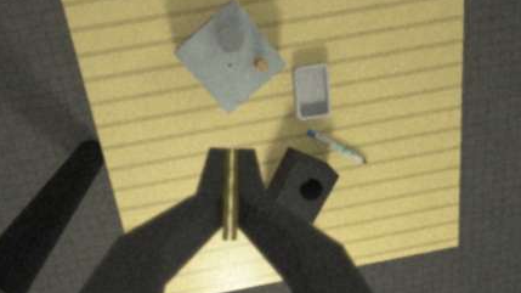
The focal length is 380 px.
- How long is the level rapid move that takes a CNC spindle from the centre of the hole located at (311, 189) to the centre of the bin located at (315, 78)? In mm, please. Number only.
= 123
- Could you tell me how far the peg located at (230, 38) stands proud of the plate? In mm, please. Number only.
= 28
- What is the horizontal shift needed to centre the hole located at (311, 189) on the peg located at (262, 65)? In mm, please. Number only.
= 181
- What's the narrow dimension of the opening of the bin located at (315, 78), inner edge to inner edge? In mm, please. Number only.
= 38
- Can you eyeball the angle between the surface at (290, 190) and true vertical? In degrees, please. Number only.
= 89
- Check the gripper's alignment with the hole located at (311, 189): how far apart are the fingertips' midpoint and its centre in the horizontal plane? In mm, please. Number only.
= 217
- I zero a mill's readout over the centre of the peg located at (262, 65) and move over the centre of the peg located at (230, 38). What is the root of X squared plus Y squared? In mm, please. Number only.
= 47
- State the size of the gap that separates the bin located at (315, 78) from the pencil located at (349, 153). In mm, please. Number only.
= 18
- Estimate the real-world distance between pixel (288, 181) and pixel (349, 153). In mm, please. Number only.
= 106
